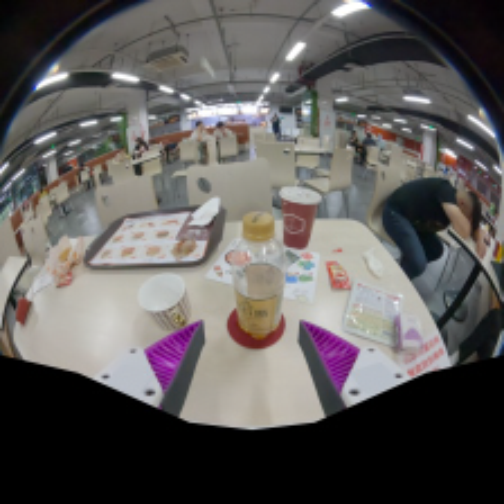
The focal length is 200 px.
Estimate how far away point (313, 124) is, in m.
5.319
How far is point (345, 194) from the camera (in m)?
1.986
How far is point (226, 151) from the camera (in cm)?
355.5
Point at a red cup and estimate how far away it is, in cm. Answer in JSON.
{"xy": [298, 217], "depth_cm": 39.3}
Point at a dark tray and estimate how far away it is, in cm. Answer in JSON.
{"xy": [149, 239], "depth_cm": 49.0}
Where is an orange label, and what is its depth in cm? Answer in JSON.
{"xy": [259, 311], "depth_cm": 20.3}
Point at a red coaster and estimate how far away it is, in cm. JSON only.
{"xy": [255, 343], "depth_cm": 25.9}
